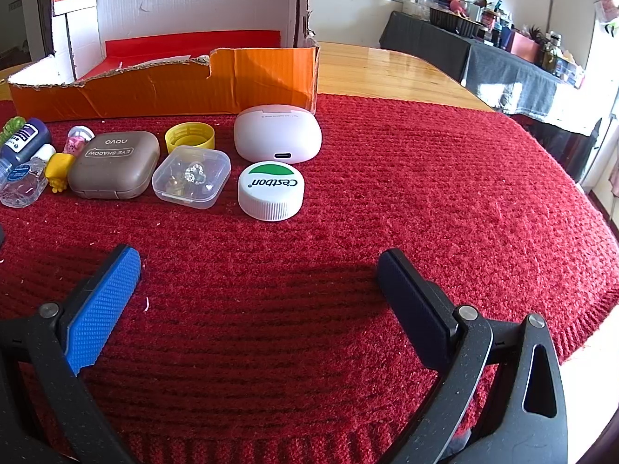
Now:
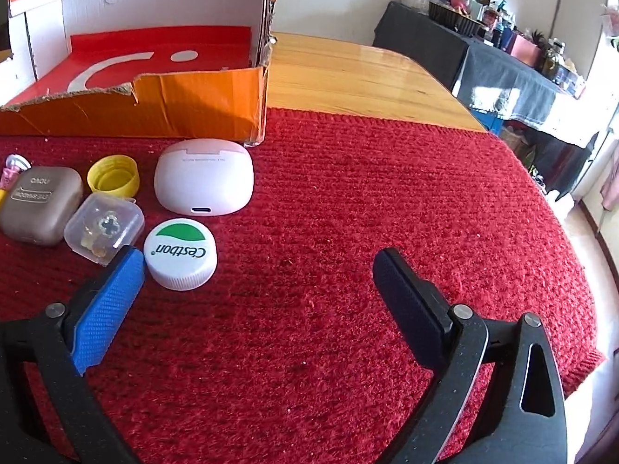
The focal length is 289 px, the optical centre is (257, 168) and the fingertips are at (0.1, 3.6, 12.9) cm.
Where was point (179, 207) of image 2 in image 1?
[261, 156]
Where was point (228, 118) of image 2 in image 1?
[288, 91]
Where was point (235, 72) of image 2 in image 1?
[295, 50]
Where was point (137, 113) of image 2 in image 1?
[206, 87]
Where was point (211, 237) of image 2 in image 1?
[299, 173]
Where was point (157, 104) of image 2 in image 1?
[227, 78]
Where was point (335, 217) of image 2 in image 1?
[389, 165]
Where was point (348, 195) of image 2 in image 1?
[395, 151]
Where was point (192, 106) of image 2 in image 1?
[259, 80]
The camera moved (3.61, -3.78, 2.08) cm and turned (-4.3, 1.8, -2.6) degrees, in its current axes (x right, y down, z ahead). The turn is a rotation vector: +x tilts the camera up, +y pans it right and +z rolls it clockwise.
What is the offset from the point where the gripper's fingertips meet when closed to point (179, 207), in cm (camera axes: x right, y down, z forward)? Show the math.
Same point in image 1: (261, 156)
Lens distortion: small
Corrected for the turn = (261, 156) rotated by (4.3, -1.8, 2.6) degrees = (253, 134)
Shift in x = 253 - 179 = 74 px
Pixels from centre = 253 - 257 = -4 px
Depth = (focal length * move right - pixels from centre * move ahead) / shift = (289 * 3.61 - (-4) * 2.08) / 74 = (1043.29 - (-8.32)) / 74 = 1051.61 / 74 = 14.2 cm
Right of the camera = (x - centre x) * depth / focal length = (179 - 257) * 14.2 / 289 = -3.8 cm
Down from the camera = (y - centre y) * depth / focal length = (207 - 168) * 14.2 / 289 = 1.9 cm
From the fingertips = (right, down, depth) - fingertips = (-3.8, 1.9, 14.2) - (0.1, 3.6, 12.9) = (-3.9, -1.7, 1.3) cm
Between the fingers? no
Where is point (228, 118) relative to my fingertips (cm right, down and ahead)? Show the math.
Same point in image 1: (288, 91)
Lens distortion: small
Corrected for the turn = (288, 91) rotated by (4.3, -1.8, 2.6) degrees = (283, 69)
Shift in x = 283 - 228 = 55 px
Pixels from centre = 283 - 257 = 26 px
Depth = (focal length * move right - pixels from centre * move ahead) / shift = (289 * 3.61 - 26 * 2.08) / 55 = (1043.29 - 54.08) / 55 = 989.21 / 55 = 18.0 cm
Right of the camera = (x - centre x) * depth / focal length = (228 - 257) * 18.0 / 289 = -1.8 cm
Down from the camera = (y - centre y) * depth / focal length = (118 - 168) * 18.0 / 289 = -3.1 cm
From the fingertips = (right, down, depth) - fingertips = (-1.8, -3.1, 18.0) - (0.1, 3.6, 12.9) = (-1.9, -6.7, 5.1) cm
Between the fingers? no
